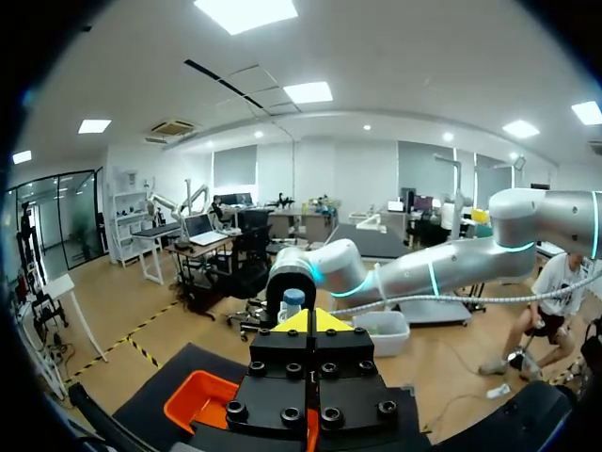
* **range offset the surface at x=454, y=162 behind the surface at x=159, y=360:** 1.4 feet
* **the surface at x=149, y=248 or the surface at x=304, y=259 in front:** the surface at x=304, y=259
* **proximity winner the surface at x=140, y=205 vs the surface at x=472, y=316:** the surface at x=472, y=316
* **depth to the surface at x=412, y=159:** 13.9 feet
